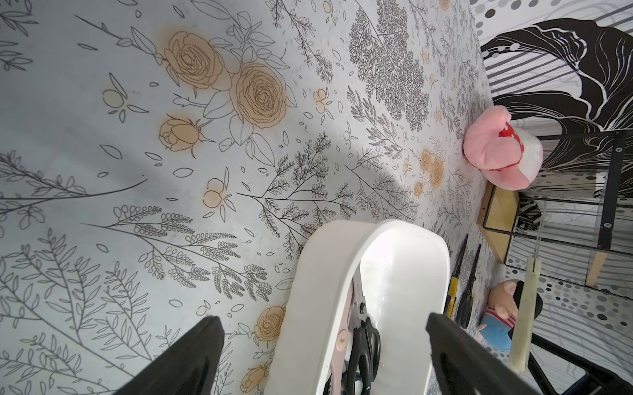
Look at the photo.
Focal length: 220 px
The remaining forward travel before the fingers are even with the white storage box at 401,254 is 5.4 inches.
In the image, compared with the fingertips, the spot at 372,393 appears lower.
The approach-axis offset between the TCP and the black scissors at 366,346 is 2.8 inches.
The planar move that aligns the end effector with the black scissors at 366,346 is 1.7 inches right and 5.2 inches down.
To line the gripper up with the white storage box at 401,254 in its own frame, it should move 3.6 inches right and 3.1 inches down.
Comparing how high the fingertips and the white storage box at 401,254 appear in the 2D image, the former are lower.
